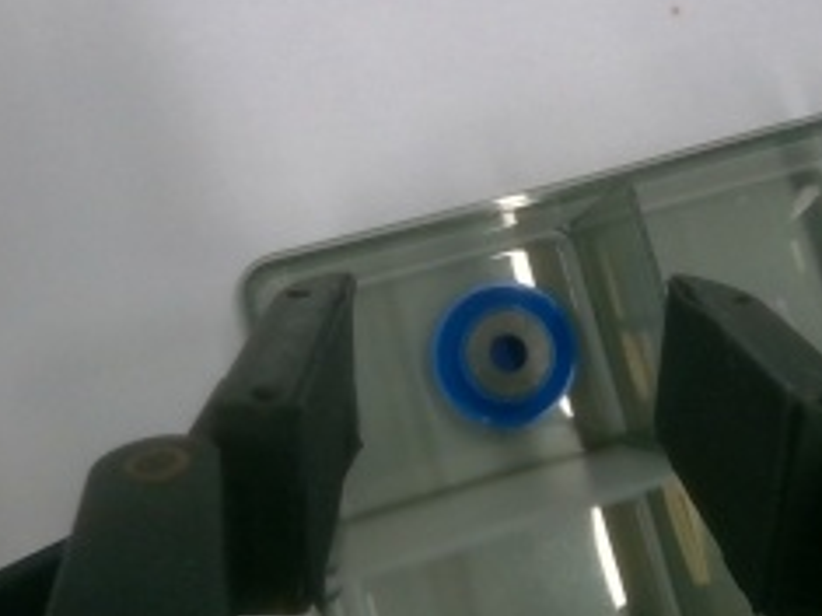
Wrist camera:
width of the small blue round disc in scene (inches): 1.1
the small blue round disc depth estimate (inches): 6.0
